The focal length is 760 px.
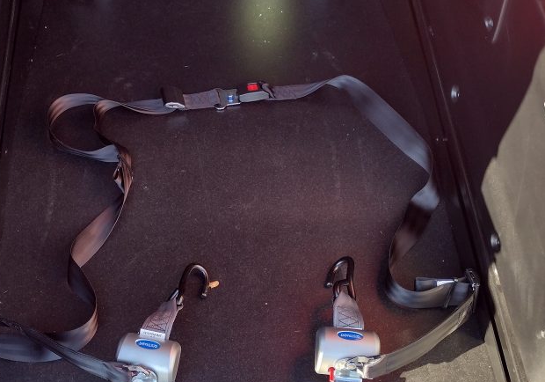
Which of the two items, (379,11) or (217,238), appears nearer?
(217,238)

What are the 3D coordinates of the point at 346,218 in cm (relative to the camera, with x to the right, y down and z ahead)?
(14, 5, 148)

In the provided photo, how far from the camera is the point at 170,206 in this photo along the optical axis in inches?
58.2

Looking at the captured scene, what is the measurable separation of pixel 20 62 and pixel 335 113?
2.37ft

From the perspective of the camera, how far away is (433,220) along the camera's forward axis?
150cm

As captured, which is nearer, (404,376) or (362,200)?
(404,376)

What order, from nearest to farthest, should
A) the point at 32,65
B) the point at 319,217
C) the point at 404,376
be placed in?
the point at 404,376 → the point at 319,217 → the point at 32,65

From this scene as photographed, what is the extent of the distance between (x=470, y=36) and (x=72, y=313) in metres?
0.89

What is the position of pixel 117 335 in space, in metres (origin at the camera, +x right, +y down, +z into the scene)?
(-0.26, 0.24, 1.27)

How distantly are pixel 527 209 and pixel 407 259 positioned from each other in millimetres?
275

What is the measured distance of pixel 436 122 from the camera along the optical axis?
1634 mm

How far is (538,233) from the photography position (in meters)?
1.17

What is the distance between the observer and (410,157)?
5.27 ft

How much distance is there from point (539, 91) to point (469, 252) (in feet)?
1.14

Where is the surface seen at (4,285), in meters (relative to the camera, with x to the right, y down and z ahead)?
(-0.48, 0.17, 1.32)

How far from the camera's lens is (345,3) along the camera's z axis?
200 cm

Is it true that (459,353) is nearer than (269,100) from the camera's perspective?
Yes

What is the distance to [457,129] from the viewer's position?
1.54 metres

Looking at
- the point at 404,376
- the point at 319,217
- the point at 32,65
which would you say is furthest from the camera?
the point at 32,65

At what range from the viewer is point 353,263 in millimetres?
1375

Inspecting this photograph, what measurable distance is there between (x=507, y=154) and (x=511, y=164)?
0.9 inches

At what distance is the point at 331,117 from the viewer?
5.53 ft

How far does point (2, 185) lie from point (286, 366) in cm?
67
